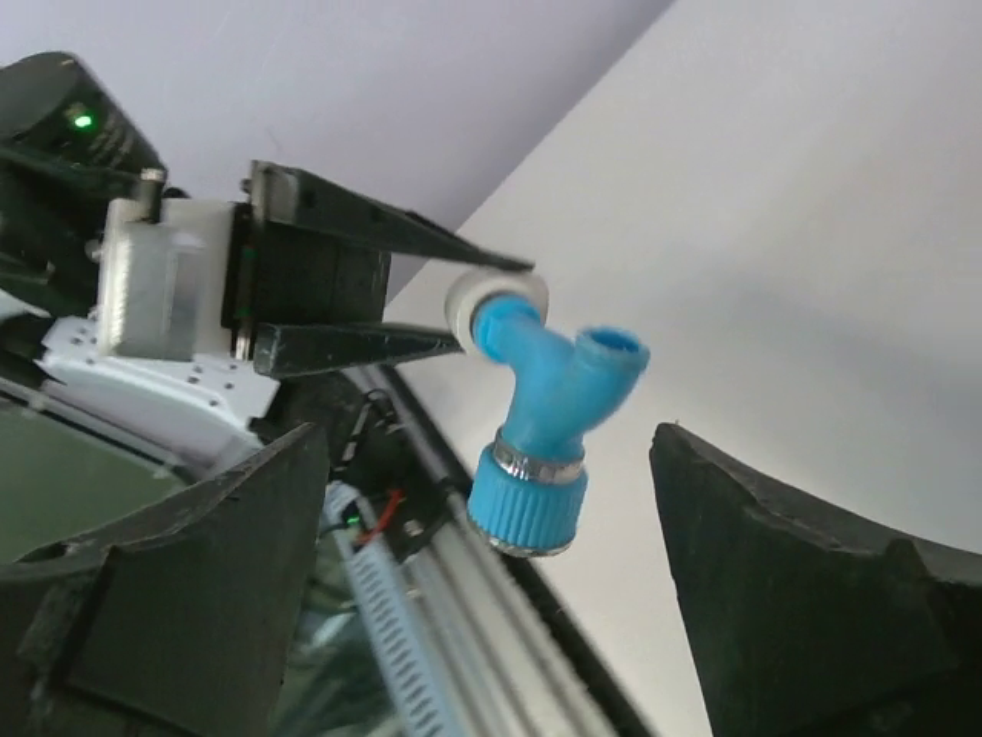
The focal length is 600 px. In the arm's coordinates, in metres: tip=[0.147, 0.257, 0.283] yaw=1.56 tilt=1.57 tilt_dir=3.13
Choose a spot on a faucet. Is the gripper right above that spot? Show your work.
Faucet: pixel (540, 403)
Spot straight below the gripper: (770, 658)
Error right in the image: about 0.002 m
Error up in the image: about 0.024 m
Image right, in the arm's axes = (cos(yaw), sin(yaw)) = (cos(1.56), sin(1.56)) = (0.011, 1.000)
Image up, in the arm's axes = (-sin(yaw), cos(yaw)) = (-1.000, 0.011)
Move = error right * image right + error up * image up = 0.002 * (0.011, 1.000) + 0.024 * (-1.000, 0.011) = (-0.024, 0.002) m
Target = tip + move = (0.147, 0.257) + (-0.024, 0.002) = (0.123, 0.259) m
Length of the move = sqrt((-0.024)^2 + 0.002^2) = 0.024 m
Lined up (within 0.02 m)? 0.024 >= 0.02, so no
